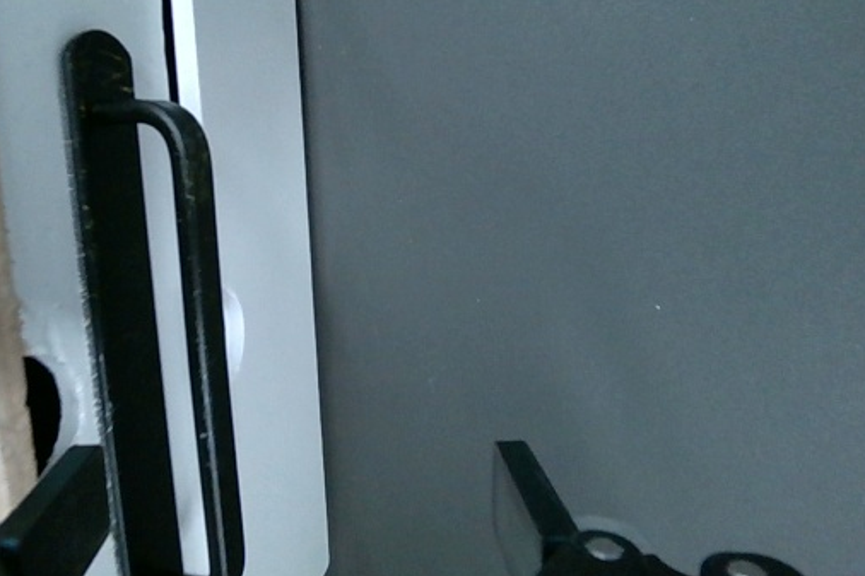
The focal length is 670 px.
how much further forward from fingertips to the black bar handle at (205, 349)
1.3 in along the approach axis.
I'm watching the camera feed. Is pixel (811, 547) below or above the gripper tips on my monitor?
Pixel (811, 547) appears below the gripper tips in the image.
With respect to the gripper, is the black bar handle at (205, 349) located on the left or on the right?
Looks like left.
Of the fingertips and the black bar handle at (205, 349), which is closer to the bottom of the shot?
The fingertips are closer to the bottom edge than the black bar handle at (205, 349).
